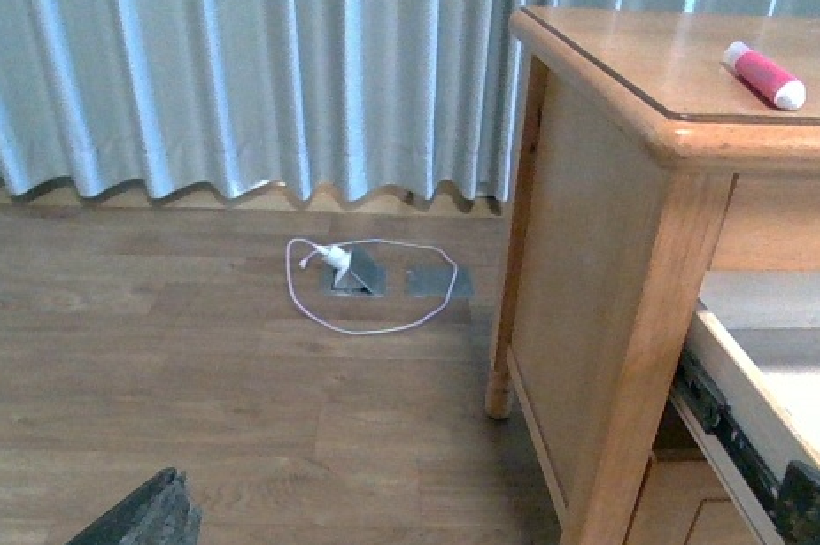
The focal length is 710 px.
### In the left-right direction, how far is the pink marker at (x=764, y=75) from the fingers in centimeters? No need to be exact.
20 centimetres to the right

### What is the projected distance from the fingertips to the pink marker at (x=764, y=75) along the approach direction in centimeters? No need to be exact.
approximately 36 centimetres

